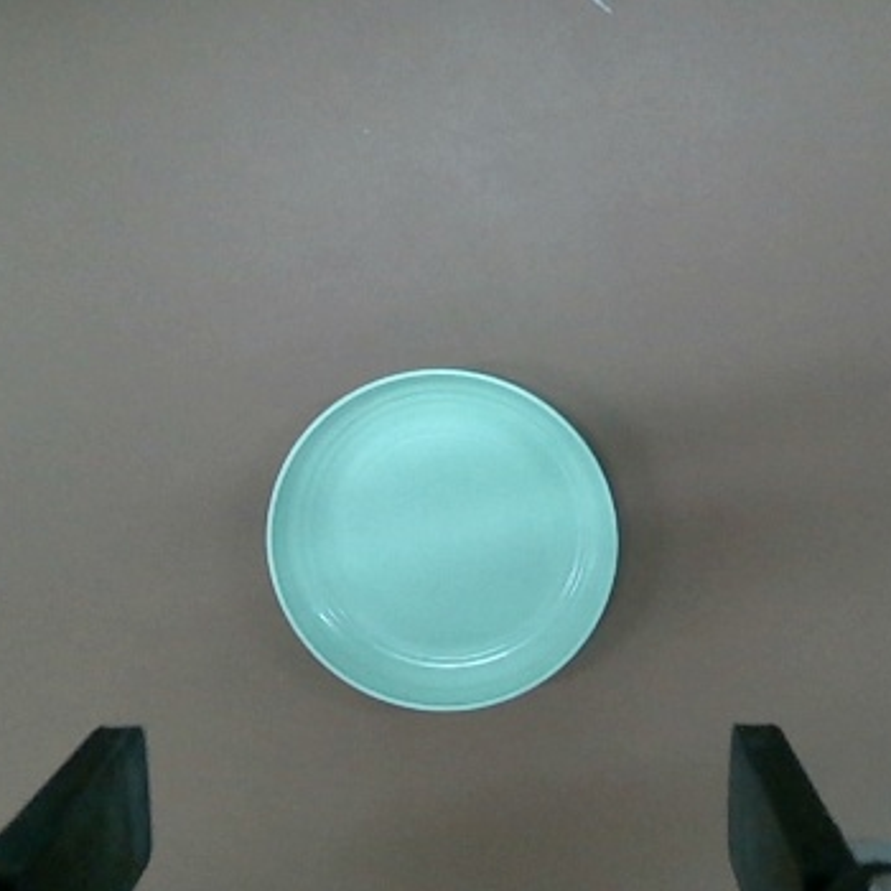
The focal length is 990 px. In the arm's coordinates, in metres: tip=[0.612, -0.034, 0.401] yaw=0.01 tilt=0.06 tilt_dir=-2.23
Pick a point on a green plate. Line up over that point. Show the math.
Green plate: at (441, 510)
Spot straight below the gripper: (513, 391)
Offset right in the picture: about -0.044 m
Offset up in the picture: about -0.072 m
Picture right, in the arm's axes = (cos(yaw), sin(yaw)) = (cos(0.01), sin(0.01)) = (1.000, 0.010)
Picture up, in the arm's axes = (-sin(yaw), cos(yaw)) = (-0.010, 1.000)
Move = offset right * picture right + offset up * picture up = -0.044 * (1.000, 0.010) + (-0.072) * (-0.010, 1.000) = (-0.043, -0.072) m
Goal = tip + move = (0.612, -0.034) + (-0.043, -0.072) = (0.569, -0.106) m
Distance to move = sqrt((-0.043)^2 + (-0.072)^2) = 0.084 m
Lined up before moving (within 0.02 m)? 0.084 >= 0.02, so no
